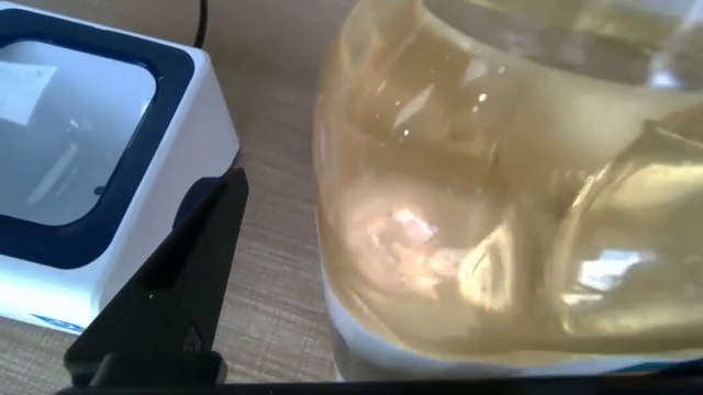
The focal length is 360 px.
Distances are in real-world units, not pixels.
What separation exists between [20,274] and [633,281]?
0.244 metres

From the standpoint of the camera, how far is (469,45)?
0.774ft

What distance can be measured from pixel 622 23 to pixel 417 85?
0.164 meters

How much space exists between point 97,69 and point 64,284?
0.267 ft

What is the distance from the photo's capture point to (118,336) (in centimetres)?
6.6

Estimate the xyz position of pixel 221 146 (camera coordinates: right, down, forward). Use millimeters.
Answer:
(-60, -22, 167)

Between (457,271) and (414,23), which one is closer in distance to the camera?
(457,271)

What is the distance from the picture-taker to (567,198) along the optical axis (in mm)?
187

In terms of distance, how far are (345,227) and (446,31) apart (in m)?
0.158

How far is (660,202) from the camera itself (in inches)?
7.20

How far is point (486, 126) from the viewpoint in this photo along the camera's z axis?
0.678 ft

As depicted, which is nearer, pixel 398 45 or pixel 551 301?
pixel 551 301

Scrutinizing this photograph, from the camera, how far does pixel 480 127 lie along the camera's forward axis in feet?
0.677

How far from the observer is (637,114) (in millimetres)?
207

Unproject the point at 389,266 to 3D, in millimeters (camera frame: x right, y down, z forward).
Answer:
(19, 34, 165)

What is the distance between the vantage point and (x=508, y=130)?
0.673ft

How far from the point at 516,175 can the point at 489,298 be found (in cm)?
7.1

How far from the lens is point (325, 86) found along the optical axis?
22.0cm

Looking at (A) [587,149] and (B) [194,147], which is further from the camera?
(A) [587,149]

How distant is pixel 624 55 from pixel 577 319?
0.619 ft

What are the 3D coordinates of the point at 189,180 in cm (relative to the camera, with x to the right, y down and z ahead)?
(-6.4, -0.5, 14.3)
